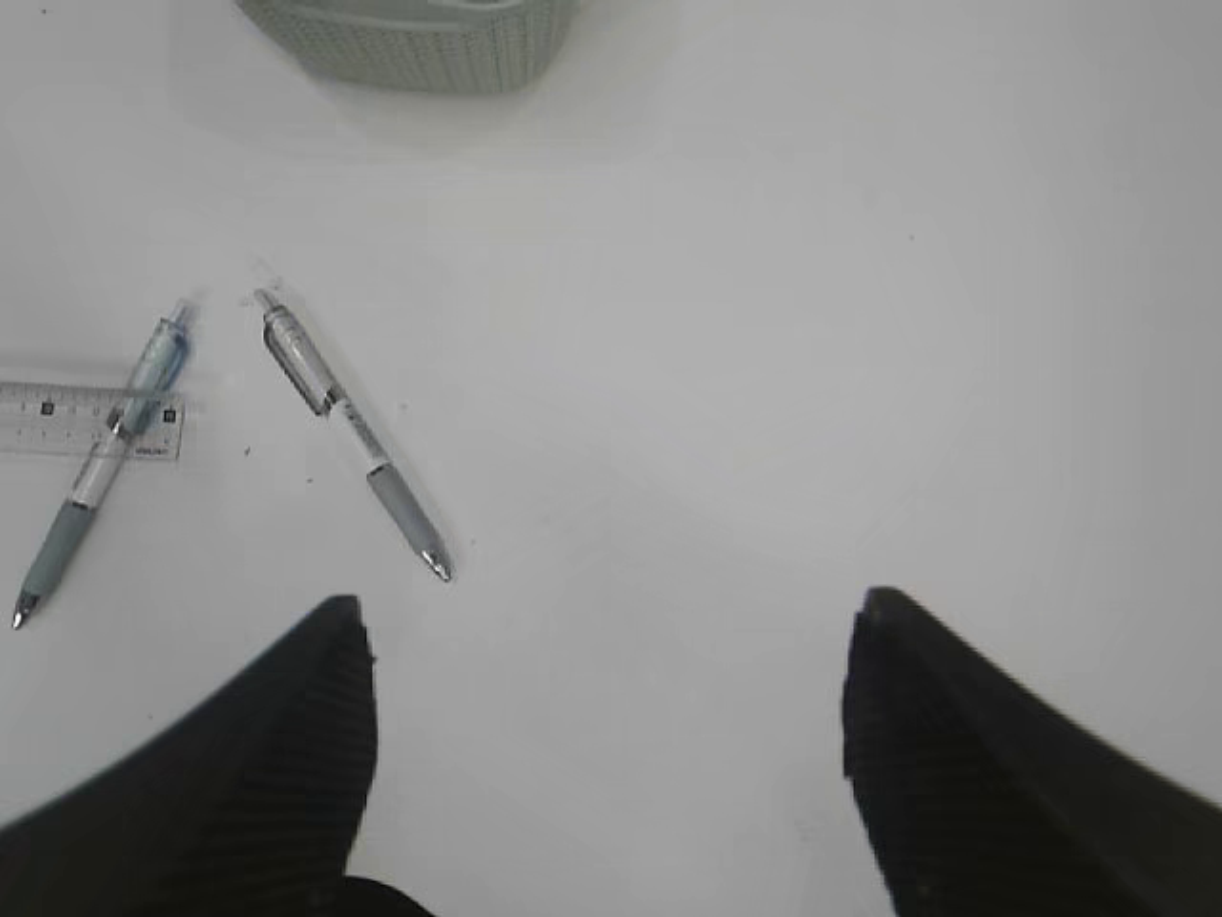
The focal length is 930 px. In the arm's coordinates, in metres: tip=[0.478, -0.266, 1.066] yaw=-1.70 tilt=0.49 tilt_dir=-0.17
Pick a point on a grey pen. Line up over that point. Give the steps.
Grey pen: pixel (354, 440)
Spot straight below the gripper: (582, 522)
Gap right in the image ≈ -0.096 m
Gap up in the image ≈ 0.036 m
Image right, in the arm's axes = (cos(yaw), sin(yaw)) = (cos(-1.70), sin(-1.70)) = (-0.129, -0.992)
Image up, in the arm's axes = (-sin(yaw), cos(yaw)) = (0.992, -0.129)
Move = gap right × image right + gap up × image up = -0.096 × (-0.129, -0.992) + 0.036 × (0.992, -0.129) = (0.048, 0.091) m
Goal = tip + move = (0.478, -0.266) + (0.048, 0.091) = (0.526, -0.175) m
Distance to move = √(0.048² + 0.091²) = 0.103 m
Already lined up (within 0.02 m)? 0.103 ≥ 0.02, so no
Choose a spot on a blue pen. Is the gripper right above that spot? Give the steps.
Blue pen: pixel (96, 480)
Spot straight below the gripper: (582, 522)
Gap right in the image ≈ -0.202 m
Gap up in the image ≈ 0.020 m
Image right, in the arm's axes = (cos(yaw), sin(yaw)) = (cos(-1.70), sin(-1.70)) = (-0.129, -0.992)
Image up, in the arm's axes = (-sin(yaw), cos(yaw)) = (0.992, -0.129)
Move = gap right × image right + gap up × image up = -0.202 × (-0.129, -0.992) + 0.020 × (0.992, -0.129) = (0.046, 0.198) m
Goal = tip + move = (0.478, -0.266) + (0.046, 0.198) = (0.524, -0.068) m
Distance to move = √(0.046² + 0.198²) = 0.203 m
Lined up (within 0.02 m)? 0.203 ≥ 0.02, so no
